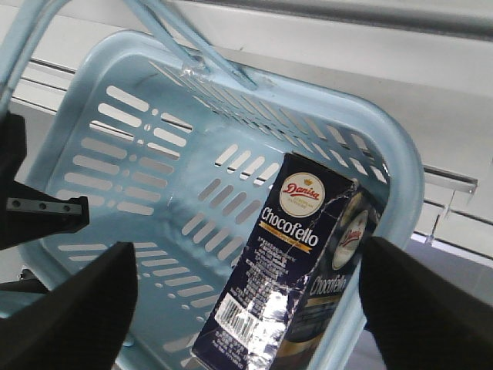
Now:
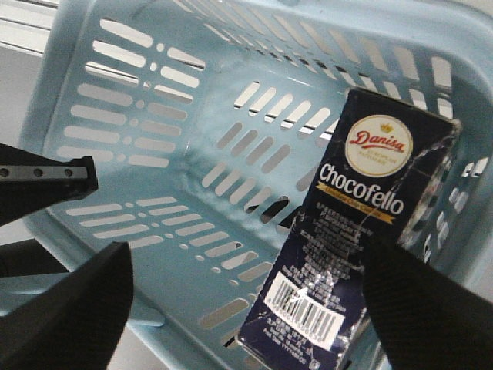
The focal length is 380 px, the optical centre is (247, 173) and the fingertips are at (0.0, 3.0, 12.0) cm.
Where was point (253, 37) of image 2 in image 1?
[230, 109]
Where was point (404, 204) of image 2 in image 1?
[318, 238]
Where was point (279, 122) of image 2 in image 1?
[252, 180]
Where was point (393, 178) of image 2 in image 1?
[310, 218]
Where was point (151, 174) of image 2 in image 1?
[136, 220]
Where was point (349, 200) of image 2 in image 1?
[280, 234]
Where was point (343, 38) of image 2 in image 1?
[292, 116]
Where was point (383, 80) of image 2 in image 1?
[328, 148]
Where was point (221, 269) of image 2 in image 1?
[190, 307]
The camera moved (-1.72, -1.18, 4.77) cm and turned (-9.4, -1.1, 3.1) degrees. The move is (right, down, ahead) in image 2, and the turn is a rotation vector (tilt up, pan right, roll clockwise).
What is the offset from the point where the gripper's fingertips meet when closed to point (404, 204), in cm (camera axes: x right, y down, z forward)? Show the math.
Match in image 1: (318, 238)
Lens distortion: small
Corrected for the turn = (318, 238) rotated by (9.4, 1.1, -3.1) degrees = (326, 171)
Parallax in x = 326 − 404 = -78 px
Pixels from centre = 326 − 247 = 79 px
Depth = (focal length × move right − pixels from centre × move ahead) / parallax = (380 × (-1.72) − 79 × 4.77) / (-78) = (-653.6 − 376.83) / (-78) = -1030.43 / (-78) = 13.2 cm
Right of the camera = (x − centre x) × depth / focal length = (404 − 247) × 13.2 / 380 = 5.5 cm
Down from the camera = (y − centre y) × depth / focal length = (204 − 173) × 13.2 / 380 = 1.1 cm
Offset = (right, down, depth) − fingertips = (5.5, 1.1, 13.2) − (0.0, 3.0, 12.0) = (5.5, -1.9, 1.2) cm
Between the fingers? no
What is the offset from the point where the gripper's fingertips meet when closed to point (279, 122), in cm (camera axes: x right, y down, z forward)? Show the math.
Match in image 1: (252, 180)
Lens distortion: small
Corrected for the turn = (252, 180) rotated by (9.4, 1.1, -3.1) degrees = (258, 117)
Parallax in x = 258 − 279 = -21 px
Pixels from centre = 258 − 247 = 11 px
Depth = (focal length × move right − pixels from centre × move ahead) / parallax = (380 × (-1.72) − 11 × 4.77) / (-21) = (-653.6 − 52.47) / (-21) = -706.07 / (-21) = 33.6 cm
Right of the camera = (x − centre x) × depth / focal length = (279 − 247) × 33.6 / 380 = 2.8 cm
Down from the camera = (y − centre y) × depth / focal length = (122 − 173) × 33.6 / 380 = -4.5 cm
Offset = (right, down, depth) − fingertips = (2.8, -4.5, 33.6) − (0.0, 3.0, 12.0) = (2.8, -7.5, 21.6) cm
Between the fingers? no
